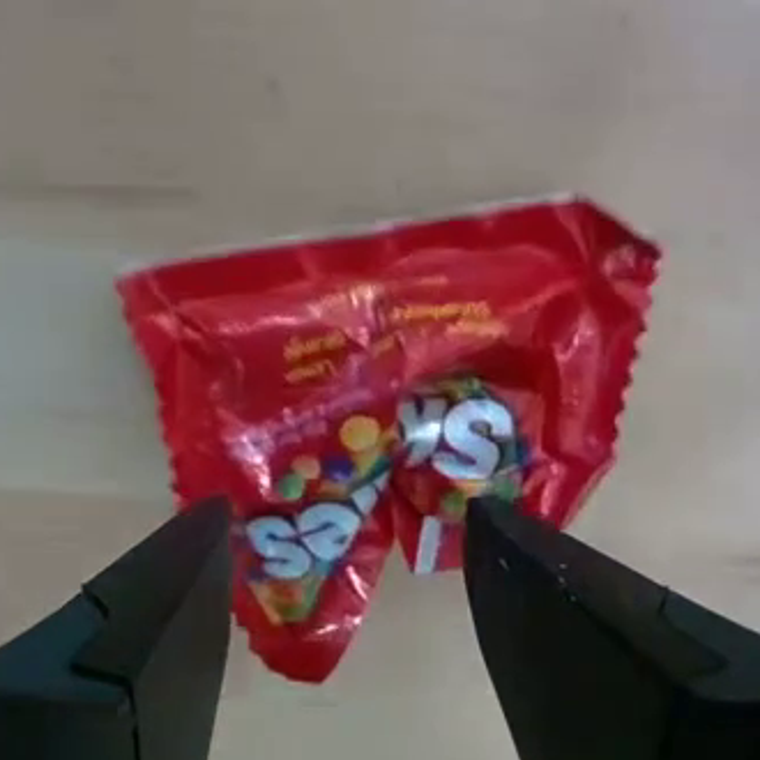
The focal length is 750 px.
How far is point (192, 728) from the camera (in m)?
0.079
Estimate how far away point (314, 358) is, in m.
0.114
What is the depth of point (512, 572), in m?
0.089
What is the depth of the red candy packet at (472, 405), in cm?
12.0
